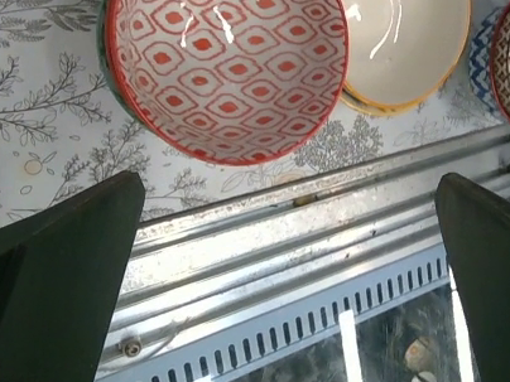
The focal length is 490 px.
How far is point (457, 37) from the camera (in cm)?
33.8
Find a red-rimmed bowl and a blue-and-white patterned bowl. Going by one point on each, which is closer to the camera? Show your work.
Red-rimmed bowl: pixel (227, 24), depth ≈ 27.4 cm
Blue-and-white patterned bowl: pixel (480, 43), depth ≈ 38.9 cm
Compare the depths: 27.4 < 38.9
Closer: red-rimmed bowl
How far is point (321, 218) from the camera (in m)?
0.379
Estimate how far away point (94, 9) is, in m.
0.293
